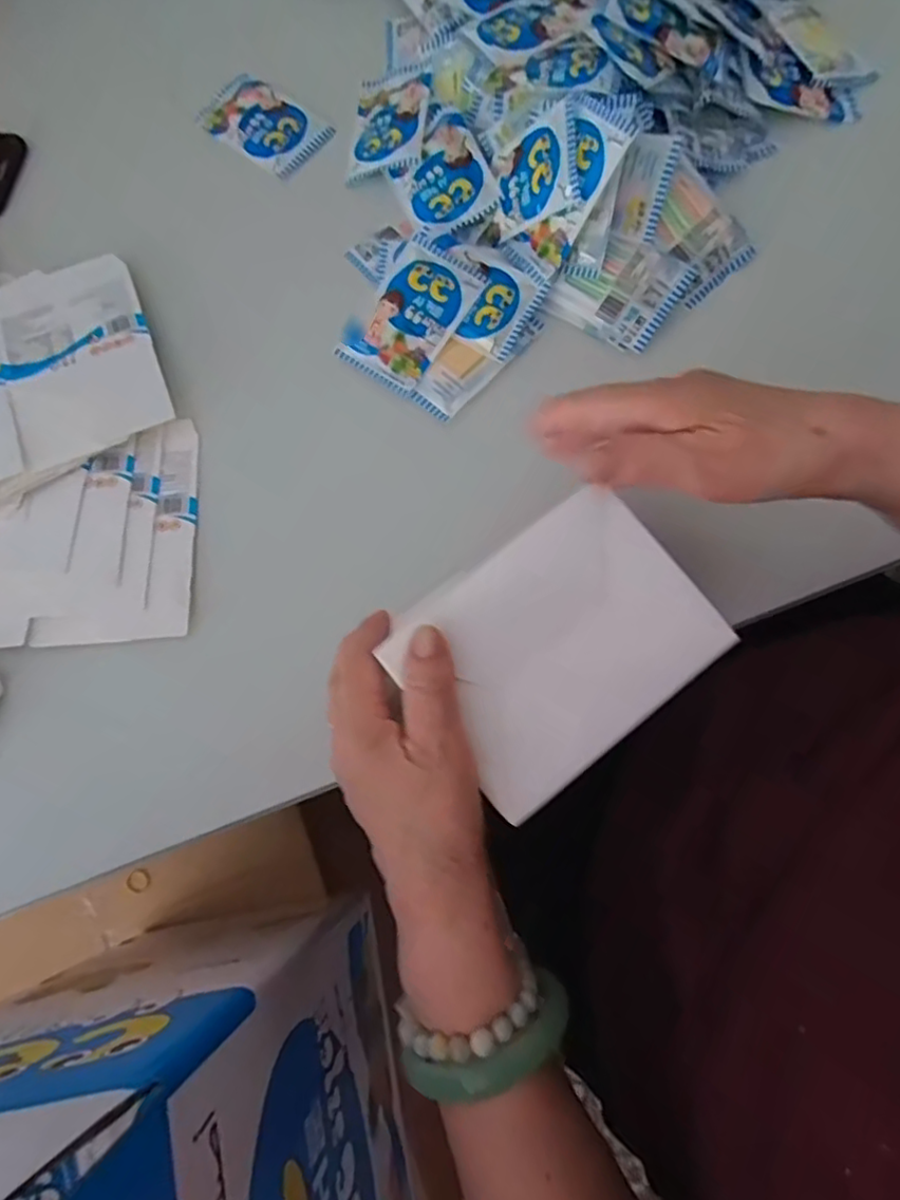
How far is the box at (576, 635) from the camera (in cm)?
31.0
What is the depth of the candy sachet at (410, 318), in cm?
44.8
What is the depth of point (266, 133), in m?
0.507
